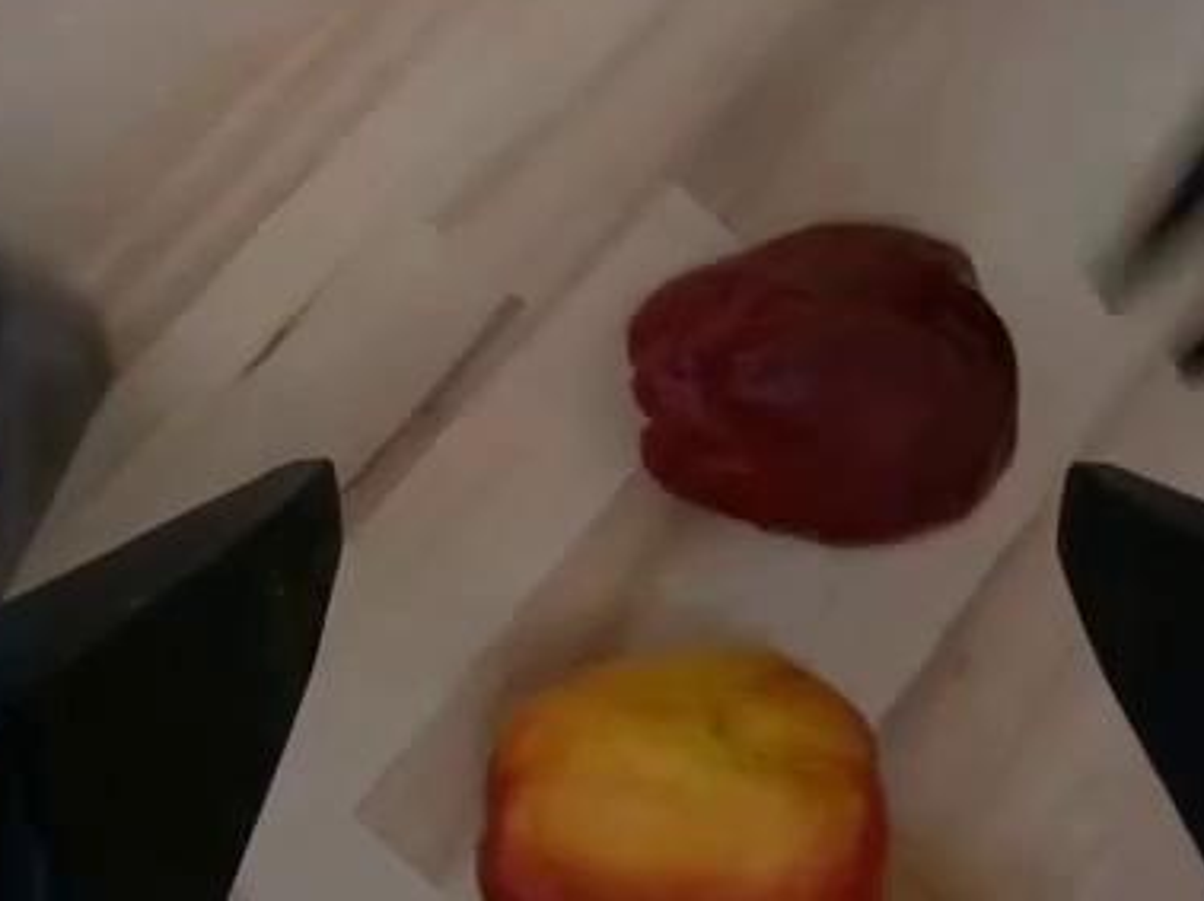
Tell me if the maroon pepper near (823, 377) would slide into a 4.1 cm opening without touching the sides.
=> No
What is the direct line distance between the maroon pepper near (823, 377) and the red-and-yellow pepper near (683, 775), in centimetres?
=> Approx. 8.4 cm
